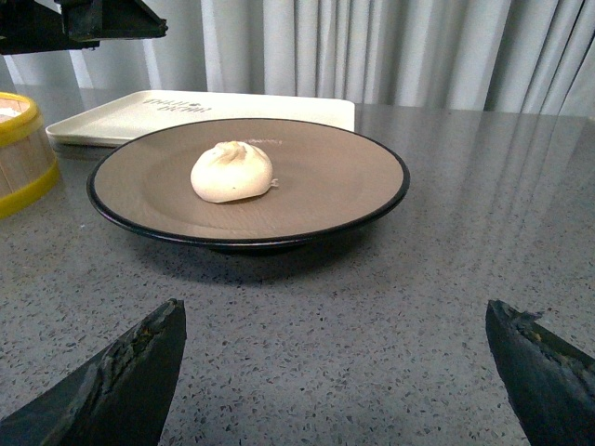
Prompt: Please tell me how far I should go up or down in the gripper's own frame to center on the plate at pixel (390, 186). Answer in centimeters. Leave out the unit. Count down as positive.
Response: 2.9

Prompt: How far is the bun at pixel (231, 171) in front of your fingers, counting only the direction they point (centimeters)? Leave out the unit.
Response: 16.0

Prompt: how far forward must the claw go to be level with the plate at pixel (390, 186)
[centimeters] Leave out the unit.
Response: 15.1

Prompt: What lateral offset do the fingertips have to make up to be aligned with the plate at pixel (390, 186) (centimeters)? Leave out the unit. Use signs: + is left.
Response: -5.3

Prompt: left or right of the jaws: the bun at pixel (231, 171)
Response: left

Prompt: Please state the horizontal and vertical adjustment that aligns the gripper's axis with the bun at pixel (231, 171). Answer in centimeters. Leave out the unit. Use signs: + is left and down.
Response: [5.4, 2.3]

